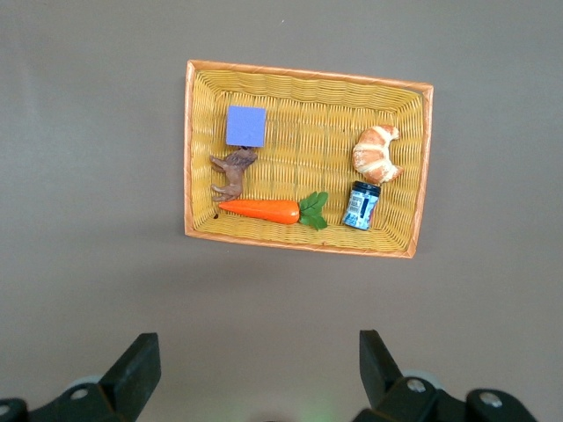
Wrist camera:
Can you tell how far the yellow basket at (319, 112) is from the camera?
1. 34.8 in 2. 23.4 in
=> 2
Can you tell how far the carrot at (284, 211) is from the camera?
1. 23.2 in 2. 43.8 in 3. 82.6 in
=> 1
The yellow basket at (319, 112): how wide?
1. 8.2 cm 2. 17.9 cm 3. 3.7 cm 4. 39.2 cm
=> 4
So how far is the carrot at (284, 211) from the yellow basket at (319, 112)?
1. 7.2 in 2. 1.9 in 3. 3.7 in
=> 1
